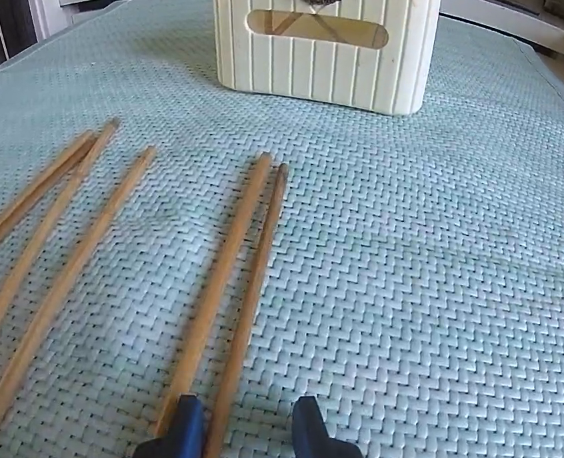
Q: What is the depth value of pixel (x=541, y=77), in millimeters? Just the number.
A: 455
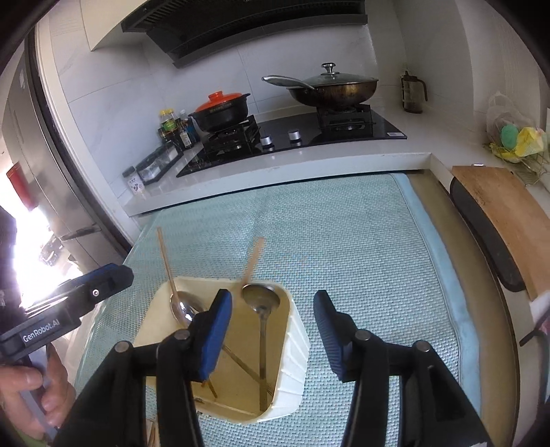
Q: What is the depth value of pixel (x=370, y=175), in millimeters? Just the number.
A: 462
